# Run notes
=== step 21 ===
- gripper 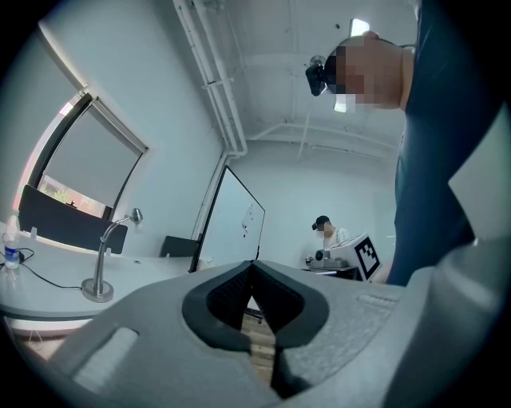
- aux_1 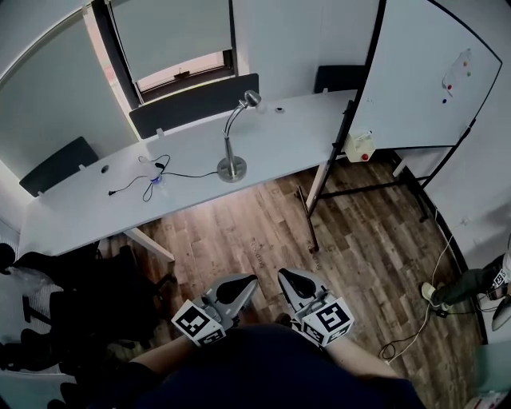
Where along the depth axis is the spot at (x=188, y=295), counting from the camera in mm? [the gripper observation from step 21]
54 millimetres
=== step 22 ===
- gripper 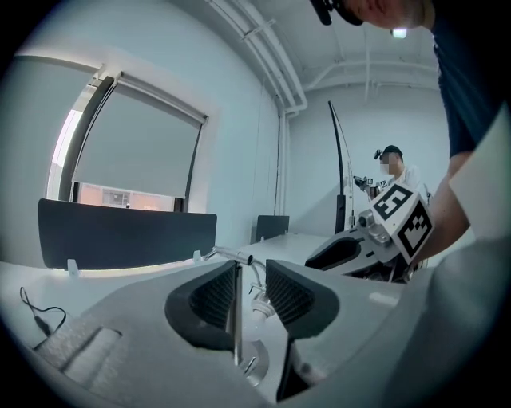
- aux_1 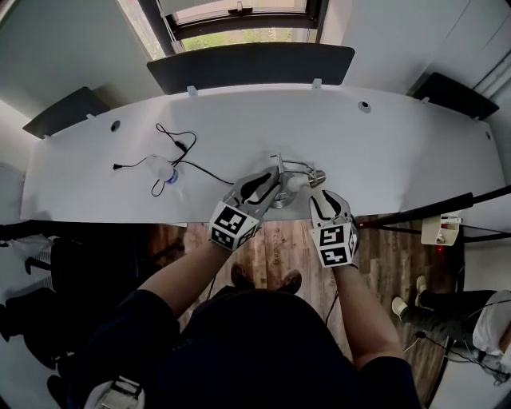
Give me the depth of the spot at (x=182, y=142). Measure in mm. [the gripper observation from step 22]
737 millimetres
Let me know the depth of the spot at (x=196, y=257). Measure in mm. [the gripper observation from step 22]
556 millimetres
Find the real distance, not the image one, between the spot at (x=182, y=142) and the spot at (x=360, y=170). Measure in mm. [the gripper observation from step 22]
2070 millimetres
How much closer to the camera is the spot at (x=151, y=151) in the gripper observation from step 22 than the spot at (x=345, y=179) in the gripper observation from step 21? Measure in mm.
1561 millimetres
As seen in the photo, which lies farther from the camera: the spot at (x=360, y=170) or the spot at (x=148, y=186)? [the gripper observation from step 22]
the spot at (x=360, y=170)
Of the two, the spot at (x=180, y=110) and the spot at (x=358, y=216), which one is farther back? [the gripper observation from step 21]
the spot at (x=358, y=216)
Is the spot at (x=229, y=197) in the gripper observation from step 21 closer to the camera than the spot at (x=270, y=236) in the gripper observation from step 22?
yes
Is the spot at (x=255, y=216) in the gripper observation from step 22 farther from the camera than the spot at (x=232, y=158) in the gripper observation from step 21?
no
